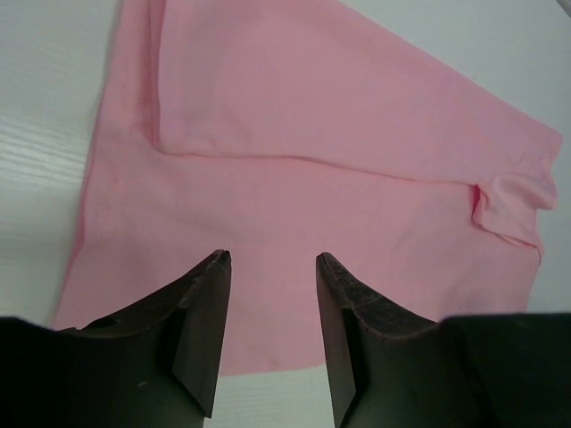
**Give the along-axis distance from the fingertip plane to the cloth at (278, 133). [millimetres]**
That'd be 141mm.

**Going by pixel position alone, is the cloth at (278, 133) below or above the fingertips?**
In the photo, the cloth at (278, 133) is above the fingertips.

